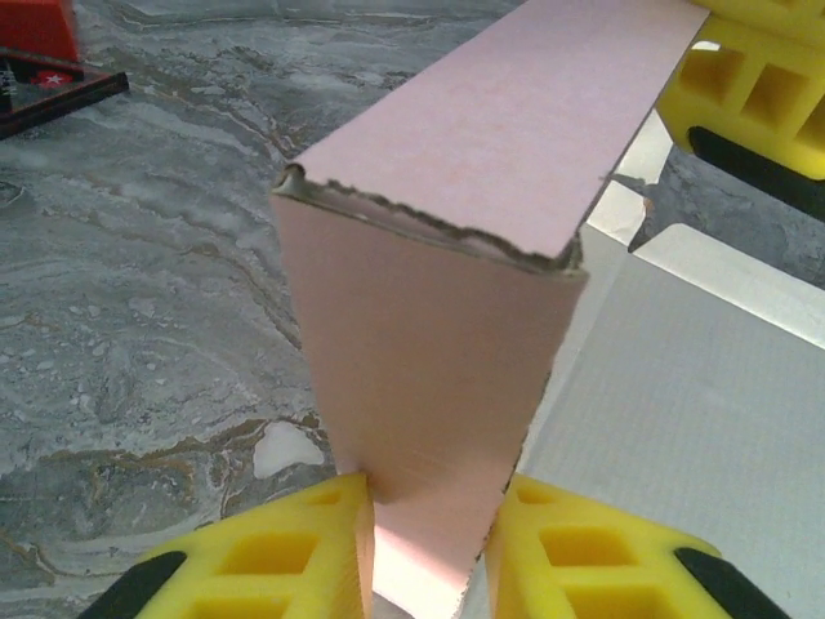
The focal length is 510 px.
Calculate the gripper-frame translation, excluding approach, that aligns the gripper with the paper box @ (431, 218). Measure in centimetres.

right: 0.0 centimeters, then up: 6.0 centimeters

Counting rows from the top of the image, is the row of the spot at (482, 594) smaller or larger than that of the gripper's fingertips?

larger

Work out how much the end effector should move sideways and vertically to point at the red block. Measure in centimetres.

left: 18.6 centimeters, then up: 9.1 centimeters

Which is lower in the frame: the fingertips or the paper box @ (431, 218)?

the fingertips

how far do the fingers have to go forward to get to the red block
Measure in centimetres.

20.3 centimeters

